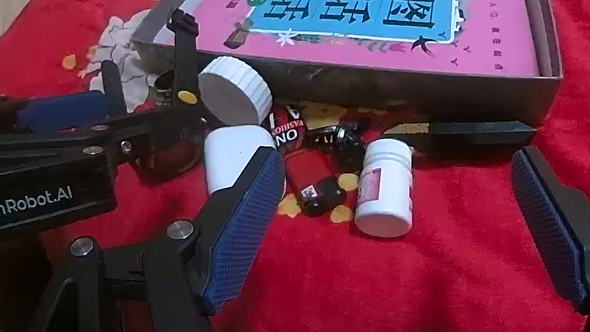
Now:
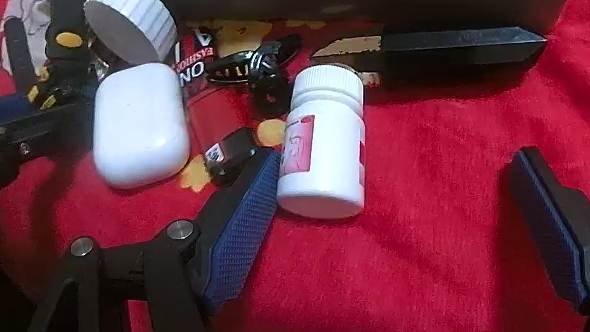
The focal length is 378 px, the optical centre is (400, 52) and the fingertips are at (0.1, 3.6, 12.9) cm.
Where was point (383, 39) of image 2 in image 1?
[430, 125]
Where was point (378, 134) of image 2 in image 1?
[422, 186]
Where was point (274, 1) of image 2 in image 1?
[347, 92]
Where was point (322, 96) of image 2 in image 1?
[385, 157]
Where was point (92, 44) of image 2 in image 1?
[198, 103]
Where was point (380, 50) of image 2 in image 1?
[428, 133]
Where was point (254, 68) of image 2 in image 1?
[339, 138]
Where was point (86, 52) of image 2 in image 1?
[198, 109]
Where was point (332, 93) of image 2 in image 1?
[392, 155]
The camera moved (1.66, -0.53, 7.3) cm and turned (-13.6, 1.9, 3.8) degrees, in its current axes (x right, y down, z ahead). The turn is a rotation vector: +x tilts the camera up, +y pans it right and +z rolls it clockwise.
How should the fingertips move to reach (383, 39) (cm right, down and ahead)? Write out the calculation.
Same point in image 1: (430, 125)
Lens distortion: small
Without the rotation = (430, 125) rotated by (13.6, -1.9, -3.8) degrees = (419, 33)
Parallax in x = 419 - 383 = 36 px
Pixels from centre = 419 - 400 = 19 px
Depth = (focal length · move right - pixels from centre · move ahead) / parallax = (378 · 1.66 - 19 · 7.3) / 36 = (627.48 - 138.7) / 36 = 488.78 / 36 = 13.6 cm
Right of the camera = (x - centre x) · depth / focal length = (383 - 400) · 13.6 / 378 = -0.6 cm
Down from the camera = (y - centre y) · depth / focal length = (39 - 52) · 13.6 / 378 = -0.5 cm
From the fingertips = (right, down, depth) - fingertips = (-0.6, -0.5, 13.6) - (0.1, 3.6, 12.9) = (-0.7, -4.1, 0.7) cm
Between the fingers? no
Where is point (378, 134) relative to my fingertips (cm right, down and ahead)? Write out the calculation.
Same point in image 1: (422, 186)
Lens distortion: too large to triangulate
Estimated depth ≈ 13.1 cm
Right of the camera = (x - centre x) · depth / focal length = (378 - 400) · 13.1 / 378 = -0.8 cm
Down from the camera = (y - centre y) · depth / focal length = (134 - 52) · 13.1 / 378 = 2.8 cm
From the fingertips = (right, down, depth) - fingertips = (-0.8, 2.8, 13.1) - (0.1, 3.6, 12.9) = (-0.9, -0.8, 0.2) cm
Between the fingers? yes
